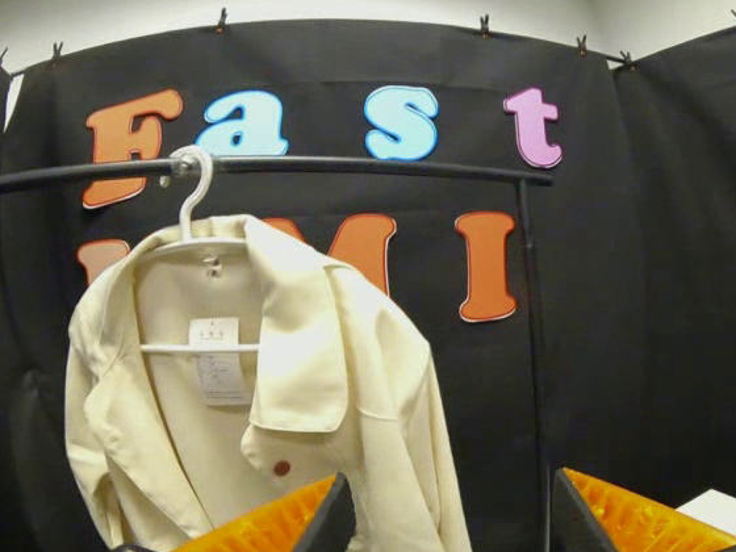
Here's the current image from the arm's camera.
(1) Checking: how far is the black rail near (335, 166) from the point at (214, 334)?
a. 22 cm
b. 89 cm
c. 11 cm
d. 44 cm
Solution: a. 22 cm
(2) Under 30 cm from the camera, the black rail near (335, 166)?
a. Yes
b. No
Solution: b. No
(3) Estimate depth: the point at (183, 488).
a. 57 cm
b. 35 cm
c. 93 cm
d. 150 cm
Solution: b. 35 cm
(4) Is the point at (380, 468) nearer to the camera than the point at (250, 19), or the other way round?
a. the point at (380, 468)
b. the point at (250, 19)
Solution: a. the point at (380, 468)
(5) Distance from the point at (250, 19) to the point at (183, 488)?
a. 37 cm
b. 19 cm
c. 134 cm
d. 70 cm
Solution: c. 134 cm
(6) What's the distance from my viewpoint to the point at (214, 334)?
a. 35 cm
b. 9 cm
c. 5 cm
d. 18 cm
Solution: a. 35 cm
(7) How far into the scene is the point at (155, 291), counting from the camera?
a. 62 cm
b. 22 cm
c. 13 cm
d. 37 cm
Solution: d. 37 cm
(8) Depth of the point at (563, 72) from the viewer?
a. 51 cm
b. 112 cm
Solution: b. 112 cm
